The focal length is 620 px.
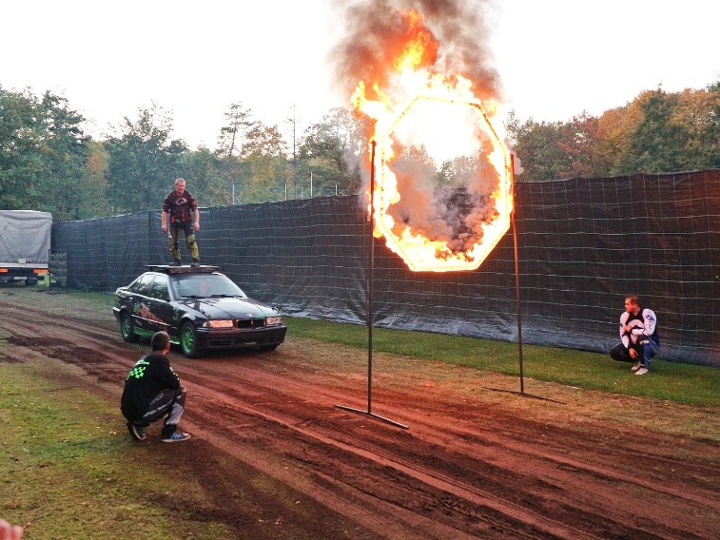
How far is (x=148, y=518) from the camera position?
181 inches

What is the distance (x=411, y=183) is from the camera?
486 inches

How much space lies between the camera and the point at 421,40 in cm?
1039

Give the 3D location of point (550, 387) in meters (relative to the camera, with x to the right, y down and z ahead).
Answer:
(2.83, 1.75, 9.24)

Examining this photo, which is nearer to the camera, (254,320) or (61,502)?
(61,502)

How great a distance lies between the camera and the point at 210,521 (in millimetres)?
4560

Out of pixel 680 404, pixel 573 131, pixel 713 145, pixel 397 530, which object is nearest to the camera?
pixel 397 530

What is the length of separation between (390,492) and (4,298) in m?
24.8

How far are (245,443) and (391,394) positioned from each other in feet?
9.42

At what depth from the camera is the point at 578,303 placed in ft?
39.9

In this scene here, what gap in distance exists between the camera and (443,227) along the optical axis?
13.0 meters

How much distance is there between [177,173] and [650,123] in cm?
4599

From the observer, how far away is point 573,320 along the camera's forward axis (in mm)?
12260

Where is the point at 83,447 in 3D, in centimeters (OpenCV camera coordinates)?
(-282, 181, 633)

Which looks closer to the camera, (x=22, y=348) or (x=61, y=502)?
(x=61, y=502)

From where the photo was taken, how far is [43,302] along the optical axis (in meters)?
23.1

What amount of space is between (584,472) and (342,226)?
38.9ft

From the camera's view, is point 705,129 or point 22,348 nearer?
point 22,348

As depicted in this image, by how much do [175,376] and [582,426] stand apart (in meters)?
4.65

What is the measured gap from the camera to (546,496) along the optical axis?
198 inches

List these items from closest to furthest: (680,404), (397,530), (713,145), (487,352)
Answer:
(397,530) → (680,404) → (487,352) → (713,145)

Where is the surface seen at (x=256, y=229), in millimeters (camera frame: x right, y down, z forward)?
(-3274, -1277, 19618)

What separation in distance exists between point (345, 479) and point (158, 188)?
6528 cm
